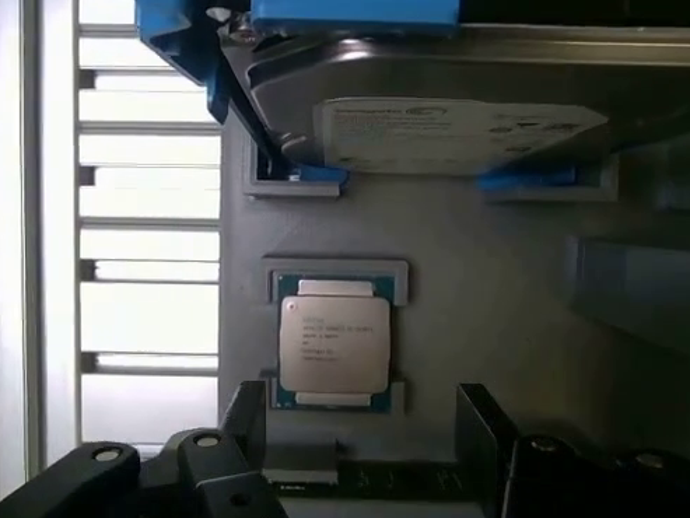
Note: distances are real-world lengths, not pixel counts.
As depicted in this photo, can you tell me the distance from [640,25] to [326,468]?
0.18 m

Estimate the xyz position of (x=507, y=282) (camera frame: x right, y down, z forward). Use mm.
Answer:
(65, 9, 226)

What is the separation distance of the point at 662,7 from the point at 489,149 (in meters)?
0.08

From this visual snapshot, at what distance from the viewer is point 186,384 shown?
0.767 feet

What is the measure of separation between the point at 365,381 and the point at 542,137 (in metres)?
0.12

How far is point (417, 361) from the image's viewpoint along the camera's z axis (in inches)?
8.96

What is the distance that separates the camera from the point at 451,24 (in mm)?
67

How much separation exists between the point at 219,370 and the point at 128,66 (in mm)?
132

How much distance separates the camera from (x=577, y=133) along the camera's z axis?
130mm

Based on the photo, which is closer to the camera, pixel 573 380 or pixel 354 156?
pixel 354 156

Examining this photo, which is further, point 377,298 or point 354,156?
point 377,298

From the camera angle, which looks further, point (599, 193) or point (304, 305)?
point (304, 305)

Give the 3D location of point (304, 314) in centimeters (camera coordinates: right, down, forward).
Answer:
(-1.6, 2.1, 21.1)

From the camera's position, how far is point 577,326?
228 mm

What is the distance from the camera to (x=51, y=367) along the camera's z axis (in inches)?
9.14

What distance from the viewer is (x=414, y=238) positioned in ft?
0.73

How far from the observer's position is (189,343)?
232mm
